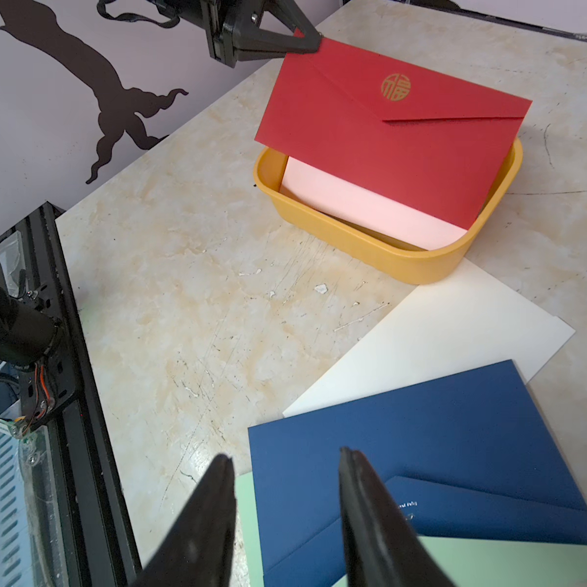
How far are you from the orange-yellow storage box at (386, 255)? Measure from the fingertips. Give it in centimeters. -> 21.5
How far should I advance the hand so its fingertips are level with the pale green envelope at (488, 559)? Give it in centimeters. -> 5.2
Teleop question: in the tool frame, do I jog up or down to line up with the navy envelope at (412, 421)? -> down
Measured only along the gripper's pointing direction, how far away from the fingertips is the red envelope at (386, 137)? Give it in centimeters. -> 26.5
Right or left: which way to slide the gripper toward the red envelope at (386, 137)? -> right
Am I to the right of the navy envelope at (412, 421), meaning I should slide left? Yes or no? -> no
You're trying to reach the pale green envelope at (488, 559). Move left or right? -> right
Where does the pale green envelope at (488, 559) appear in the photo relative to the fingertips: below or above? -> below
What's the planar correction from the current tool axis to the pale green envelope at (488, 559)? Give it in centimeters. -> right: 12.8 / down: 15.4
